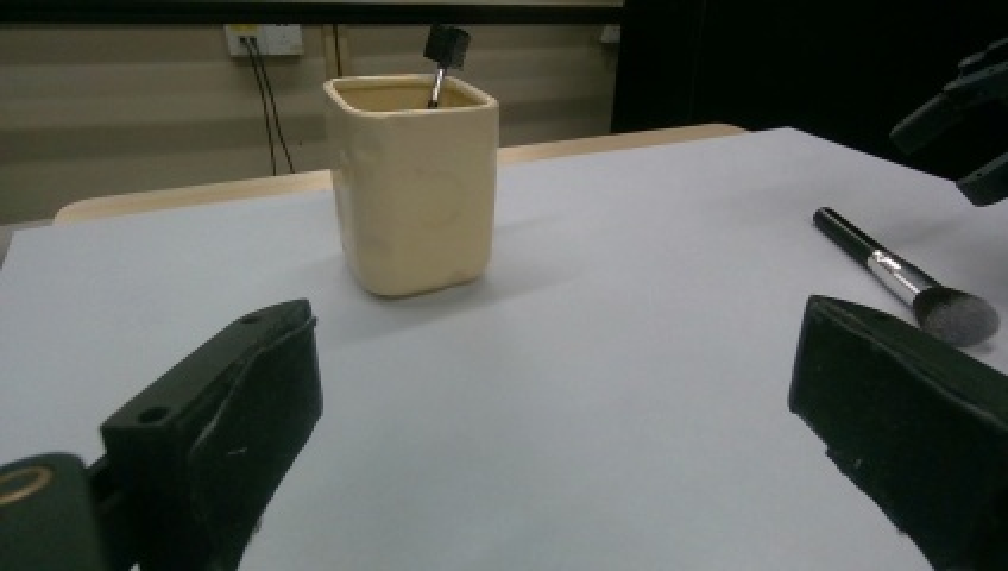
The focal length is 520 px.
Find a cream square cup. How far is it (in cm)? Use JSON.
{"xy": [414, 153], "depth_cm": 25.4}
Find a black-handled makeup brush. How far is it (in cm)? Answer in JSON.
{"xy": [961, 319], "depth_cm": 29.1}
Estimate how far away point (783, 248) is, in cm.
38.8
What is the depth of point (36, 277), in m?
0.300
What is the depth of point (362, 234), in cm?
27.6
